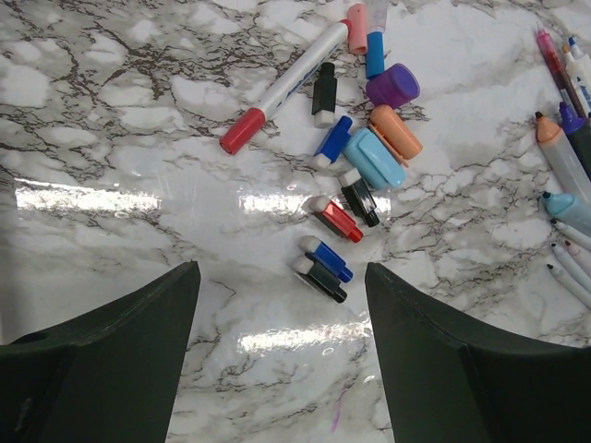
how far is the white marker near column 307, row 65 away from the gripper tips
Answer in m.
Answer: 0.144 metres.
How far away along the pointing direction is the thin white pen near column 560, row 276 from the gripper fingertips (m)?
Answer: 0.095 metres.
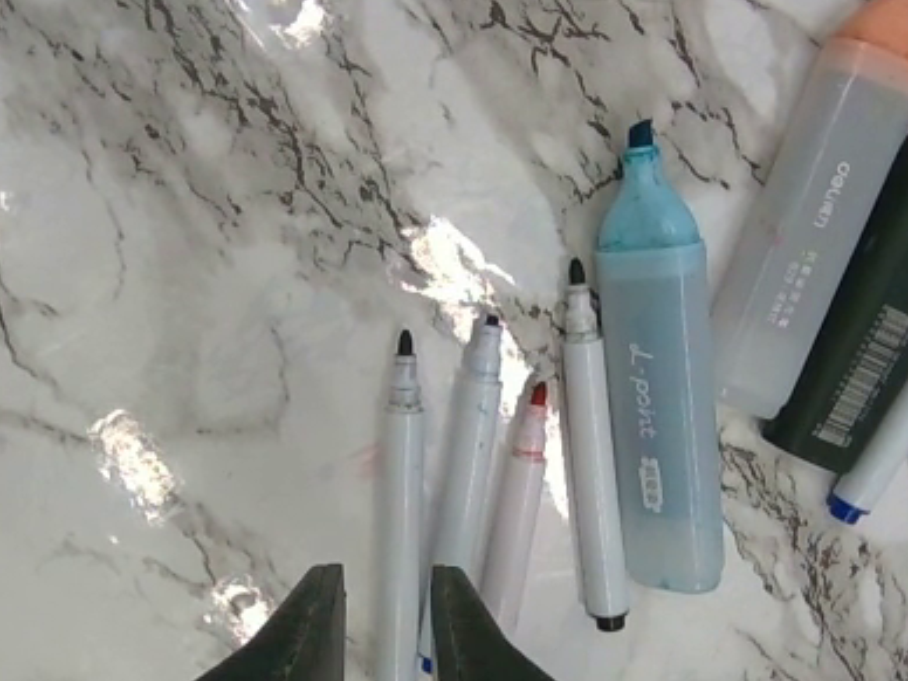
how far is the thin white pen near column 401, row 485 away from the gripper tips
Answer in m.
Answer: 0.064 metres.
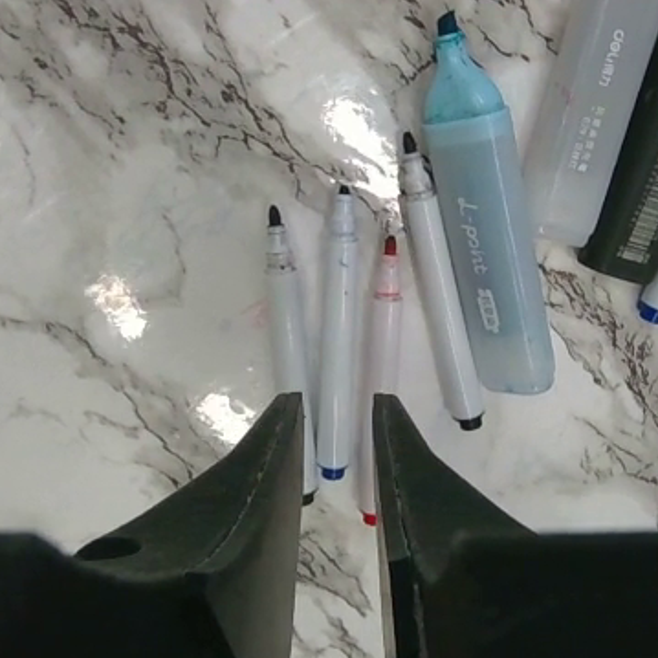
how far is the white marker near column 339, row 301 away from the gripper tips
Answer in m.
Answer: 0.055 metres.
